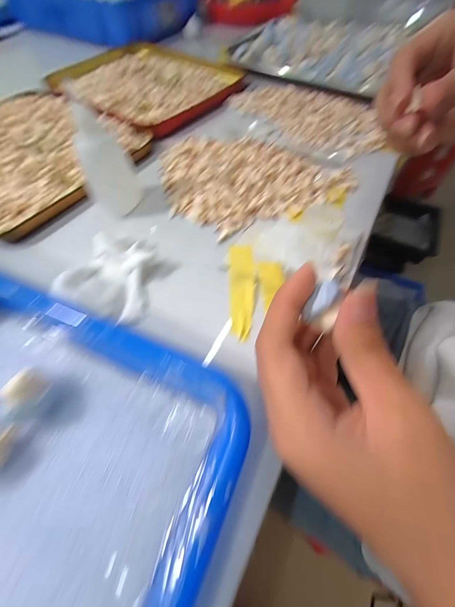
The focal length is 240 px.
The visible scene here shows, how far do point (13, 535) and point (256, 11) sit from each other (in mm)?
840

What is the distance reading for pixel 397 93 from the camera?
15.2 centimetres

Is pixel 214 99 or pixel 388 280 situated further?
pixel 388 280

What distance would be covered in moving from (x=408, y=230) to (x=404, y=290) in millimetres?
314

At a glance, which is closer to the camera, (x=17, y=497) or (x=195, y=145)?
(x=17, y=497)

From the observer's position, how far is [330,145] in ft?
0.92

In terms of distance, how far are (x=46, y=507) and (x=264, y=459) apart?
11.1cm

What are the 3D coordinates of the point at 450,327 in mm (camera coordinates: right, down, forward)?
(267, 28, 289)

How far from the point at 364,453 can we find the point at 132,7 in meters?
0.81

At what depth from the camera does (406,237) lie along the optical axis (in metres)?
1.15

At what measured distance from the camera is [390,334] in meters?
0.32

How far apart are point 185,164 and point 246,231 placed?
0.11 metres

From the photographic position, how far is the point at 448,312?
0.31 m

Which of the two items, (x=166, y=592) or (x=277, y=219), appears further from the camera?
(x=277, y=219)

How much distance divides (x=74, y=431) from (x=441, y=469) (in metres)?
0.17

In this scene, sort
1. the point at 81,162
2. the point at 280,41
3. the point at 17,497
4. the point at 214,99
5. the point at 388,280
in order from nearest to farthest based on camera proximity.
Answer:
the point at 17,497, the point at 81,162, the point at 214,99, the point at 280,41, the point at 388,280

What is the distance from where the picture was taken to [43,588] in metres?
0.10

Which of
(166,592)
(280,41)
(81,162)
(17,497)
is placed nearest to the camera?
(166,592)

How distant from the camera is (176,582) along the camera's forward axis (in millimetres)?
92

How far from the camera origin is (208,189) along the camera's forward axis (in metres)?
0.23

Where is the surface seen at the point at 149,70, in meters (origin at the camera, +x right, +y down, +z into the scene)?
(-0.130, -0.385, 0.400)

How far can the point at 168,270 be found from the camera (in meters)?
0.20

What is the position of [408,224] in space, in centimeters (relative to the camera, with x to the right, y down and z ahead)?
(83.4, -36.5, 111.1)
